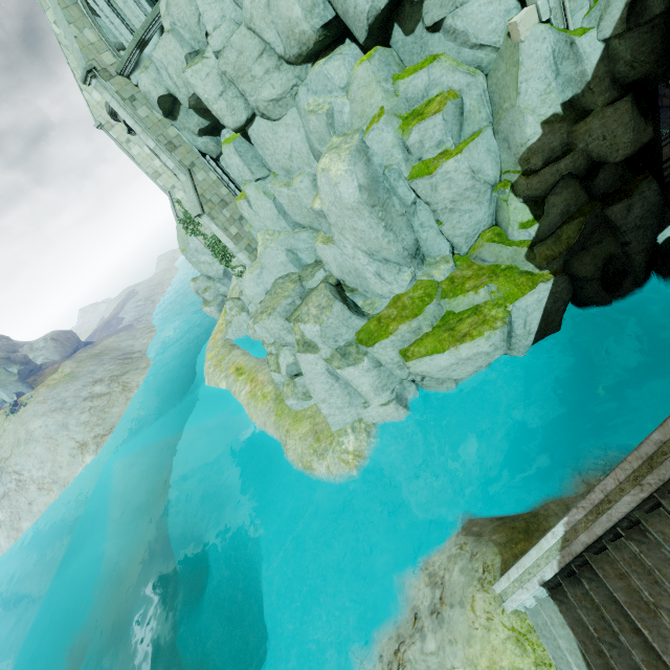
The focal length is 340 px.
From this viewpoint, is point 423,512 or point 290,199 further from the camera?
point 290,199

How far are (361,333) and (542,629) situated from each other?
857 centimetres

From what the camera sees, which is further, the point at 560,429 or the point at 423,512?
the point at 423,512

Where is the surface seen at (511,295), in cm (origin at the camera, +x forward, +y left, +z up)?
(1015, -534, 119)

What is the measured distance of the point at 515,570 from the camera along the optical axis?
6.53 m

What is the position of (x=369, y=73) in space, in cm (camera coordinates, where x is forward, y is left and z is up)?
(1004, -102, 783)

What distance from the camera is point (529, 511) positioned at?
8602 mm

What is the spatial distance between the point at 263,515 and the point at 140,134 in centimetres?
1798

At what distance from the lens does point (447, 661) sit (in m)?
7.21

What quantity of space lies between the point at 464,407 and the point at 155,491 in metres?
27.3

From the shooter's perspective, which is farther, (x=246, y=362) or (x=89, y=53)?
(x=246, y=362)

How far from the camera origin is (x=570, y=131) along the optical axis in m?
8.77

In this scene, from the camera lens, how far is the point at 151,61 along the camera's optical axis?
42.7ft

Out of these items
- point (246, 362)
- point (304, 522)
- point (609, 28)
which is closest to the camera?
point (609, 28)

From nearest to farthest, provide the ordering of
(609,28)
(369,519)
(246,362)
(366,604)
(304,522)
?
1. (609,28)
2. (366,604)
3. (369,519)
4. (304,522)
5. (246,362)

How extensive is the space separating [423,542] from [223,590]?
38.8 ft

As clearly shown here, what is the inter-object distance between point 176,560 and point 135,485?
1028cm

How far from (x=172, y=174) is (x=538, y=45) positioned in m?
21.0

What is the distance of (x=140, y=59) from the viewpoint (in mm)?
13906

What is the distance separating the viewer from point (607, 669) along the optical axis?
5090 mm

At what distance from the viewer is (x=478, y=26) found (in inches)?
330

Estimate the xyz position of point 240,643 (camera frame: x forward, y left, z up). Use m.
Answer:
(14.66, 4.14, -13.49)

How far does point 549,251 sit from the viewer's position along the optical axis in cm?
979
